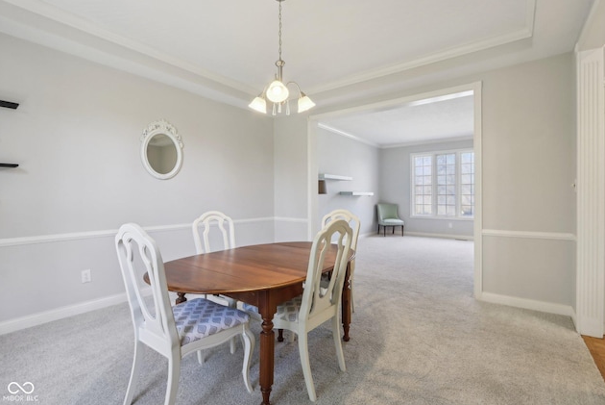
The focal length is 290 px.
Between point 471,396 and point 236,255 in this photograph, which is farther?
point 236,255

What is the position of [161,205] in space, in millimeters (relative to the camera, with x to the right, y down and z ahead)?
(-1621, 34, 3287)

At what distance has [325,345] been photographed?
211 centimetres

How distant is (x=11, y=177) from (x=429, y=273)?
15.3 feet

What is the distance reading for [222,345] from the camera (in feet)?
6.91

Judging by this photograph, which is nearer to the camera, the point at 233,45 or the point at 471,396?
the point at 471,396

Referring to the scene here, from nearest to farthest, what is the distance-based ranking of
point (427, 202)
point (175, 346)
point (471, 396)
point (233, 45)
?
1. point (175, 346)
2. point (471, 396)
3. point (233, 45)
4. point (427, 202)

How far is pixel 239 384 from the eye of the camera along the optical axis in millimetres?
1678

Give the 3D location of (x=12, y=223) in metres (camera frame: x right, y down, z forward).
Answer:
(-2.37, 0.17, 2.33)

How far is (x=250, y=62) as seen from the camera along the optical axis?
312 cm

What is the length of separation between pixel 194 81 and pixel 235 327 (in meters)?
2.82

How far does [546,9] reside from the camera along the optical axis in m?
2.01

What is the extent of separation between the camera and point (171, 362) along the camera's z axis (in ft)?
4.27

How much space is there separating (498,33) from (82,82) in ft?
12.6

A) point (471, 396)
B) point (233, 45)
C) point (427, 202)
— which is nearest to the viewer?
point (471, 396)

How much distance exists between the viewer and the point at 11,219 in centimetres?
232

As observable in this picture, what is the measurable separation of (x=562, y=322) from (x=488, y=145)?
171 centimetres

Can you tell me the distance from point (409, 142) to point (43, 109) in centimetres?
743

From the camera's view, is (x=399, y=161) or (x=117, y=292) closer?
(x=117, y=292)

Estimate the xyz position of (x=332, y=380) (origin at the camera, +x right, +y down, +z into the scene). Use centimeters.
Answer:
(18, 106, 171)

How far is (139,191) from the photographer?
3080 millimetres

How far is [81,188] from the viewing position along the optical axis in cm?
267

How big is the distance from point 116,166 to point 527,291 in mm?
4247
